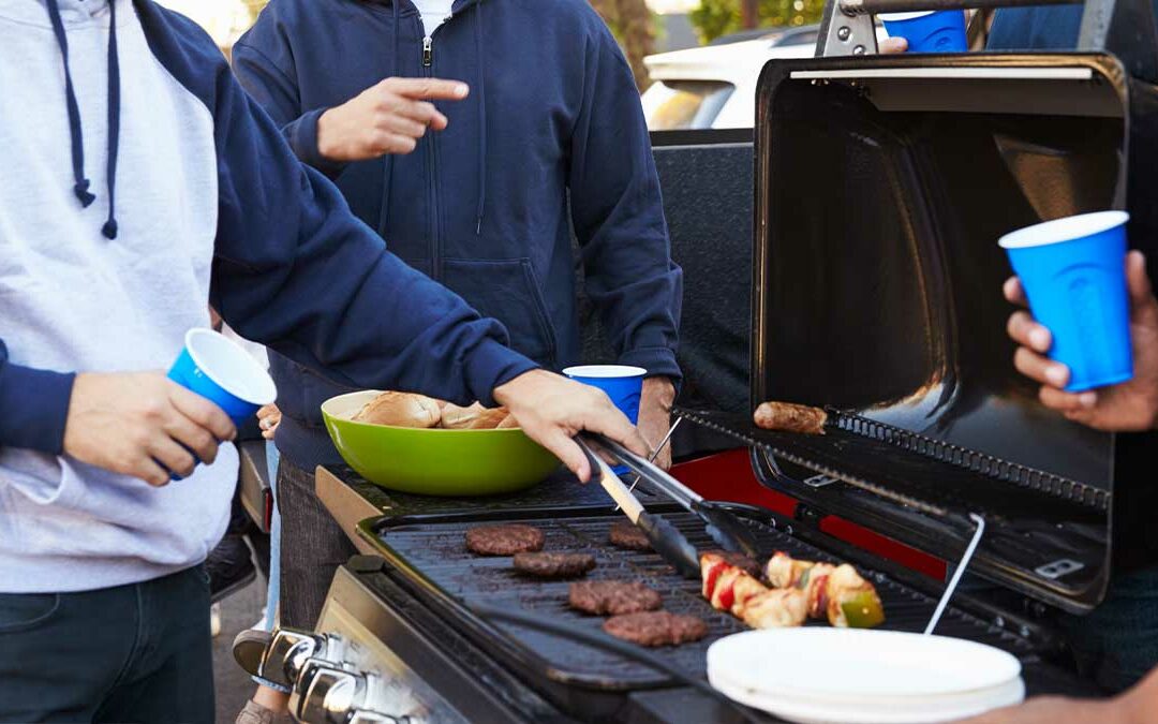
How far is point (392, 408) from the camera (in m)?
2.568
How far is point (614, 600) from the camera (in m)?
1.830
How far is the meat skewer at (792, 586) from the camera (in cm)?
181.1
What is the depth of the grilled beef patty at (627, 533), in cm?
214.6
